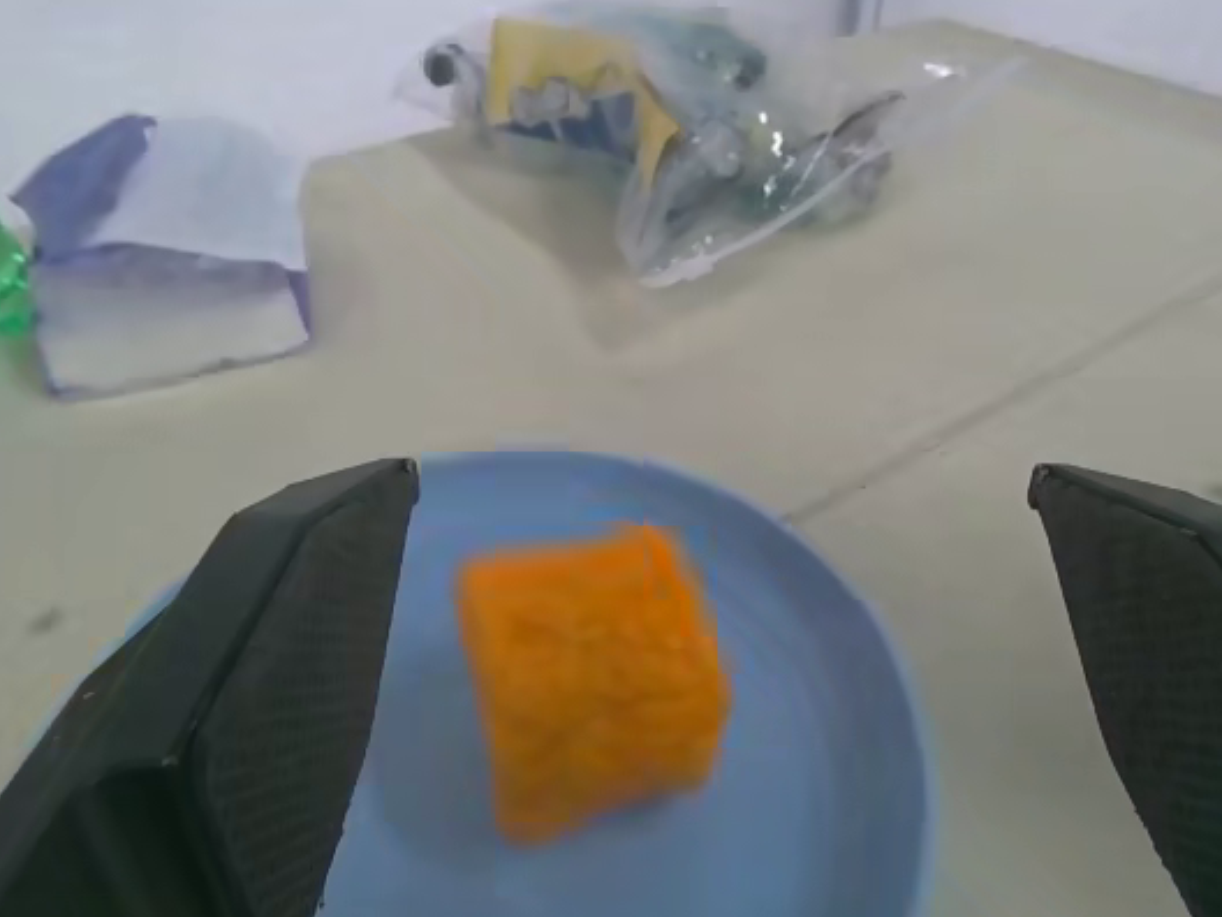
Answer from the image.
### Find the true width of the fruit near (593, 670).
5.1 cm

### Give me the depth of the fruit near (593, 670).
18.9 cm

